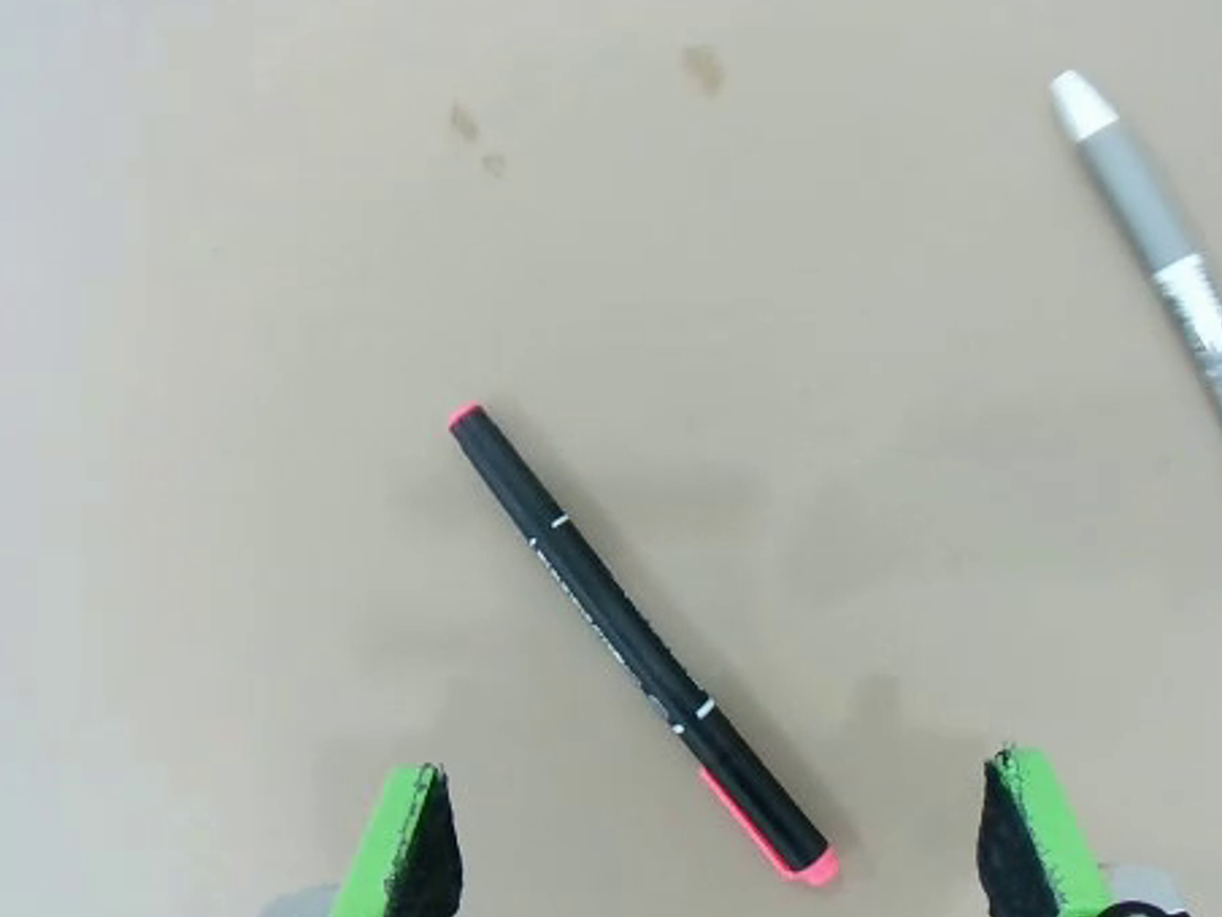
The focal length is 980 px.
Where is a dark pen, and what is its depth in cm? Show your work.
Pixel: (628, 634)
Edge pixels: (454, 418), (822, 882)
Size in pixels = sqrt((822 - 454)**2 + (882 - 418)**2) = 592 px
True size ~ 13.2 cm
Distance = focal length * true size / size in pixels = 980 * 13.2 / 592 = 21.9 cm
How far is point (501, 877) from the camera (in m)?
0.222
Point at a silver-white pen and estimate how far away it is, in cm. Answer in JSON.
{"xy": [1201, 342], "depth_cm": 19.8}
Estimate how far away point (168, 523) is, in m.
0.227
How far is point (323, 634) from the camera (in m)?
0.224
